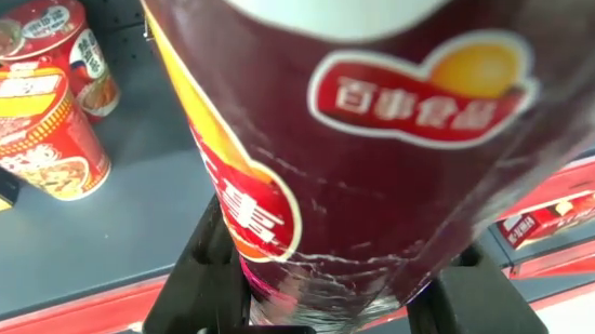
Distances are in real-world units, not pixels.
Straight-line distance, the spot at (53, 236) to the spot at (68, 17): 21.9 cm.
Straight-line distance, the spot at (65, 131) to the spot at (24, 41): 12.0 cm.
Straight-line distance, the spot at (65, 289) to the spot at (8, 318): 5.0 cm.
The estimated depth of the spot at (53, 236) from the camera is 32.9 cm.
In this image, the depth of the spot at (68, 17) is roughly 35.6 cm.
